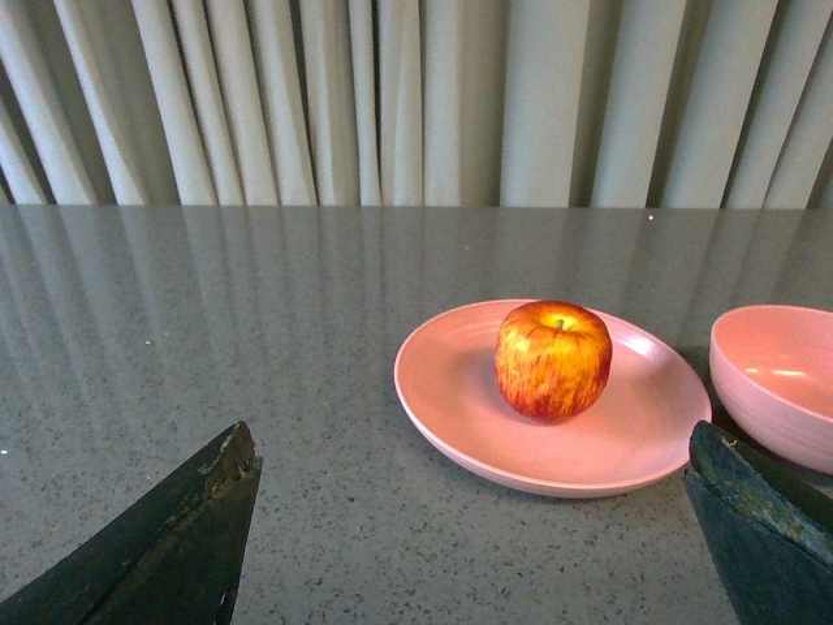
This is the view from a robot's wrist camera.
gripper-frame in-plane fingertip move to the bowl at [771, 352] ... right by 24.0 cm, down by 13.0 cm
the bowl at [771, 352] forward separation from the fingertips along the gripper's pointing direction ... 22.3 cm
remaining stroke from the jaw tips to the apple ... 16.4 cm
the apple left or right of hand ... right
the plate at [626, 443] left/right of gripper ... right
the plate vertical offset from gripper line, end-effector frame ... down by 14.8 cm
